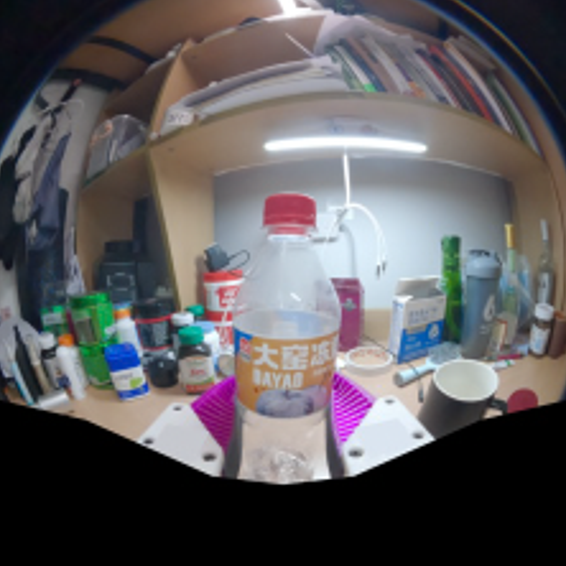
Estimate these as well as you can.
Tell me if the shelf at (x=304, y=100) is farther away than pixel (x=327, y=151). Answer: nope
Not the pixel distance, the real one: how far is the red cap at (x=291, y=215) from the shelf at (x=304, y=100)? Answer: 28.7 cm
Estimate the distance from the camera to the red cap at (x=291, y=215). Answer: 9.8 cm
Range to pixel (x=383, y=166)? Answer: 56.1 cm
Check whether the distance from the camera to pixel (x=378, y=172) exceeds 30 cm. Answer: yep
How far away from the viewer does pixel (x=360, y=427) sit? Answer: 7.1 cm
